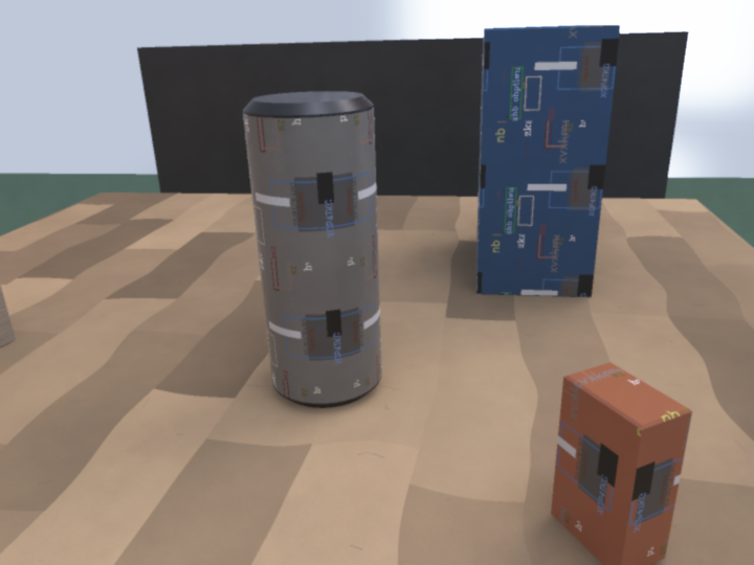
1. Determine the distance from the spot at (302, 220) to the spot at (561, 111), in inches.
Roughly 7 inches
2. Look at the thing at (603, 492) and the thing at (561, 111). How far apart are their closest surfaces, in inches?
Roughly 7 inches
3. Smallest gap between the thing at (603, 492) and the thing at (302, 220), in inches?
Roughly 4 inches
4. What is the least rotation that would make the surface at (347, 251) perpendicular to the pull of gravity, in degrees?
Roughly 90 degrees
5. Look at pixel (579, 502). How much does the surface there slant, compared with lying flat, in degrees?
Roughly 90 degrees
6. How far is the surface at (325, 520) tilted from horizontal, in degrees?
Roughly 0 degrees
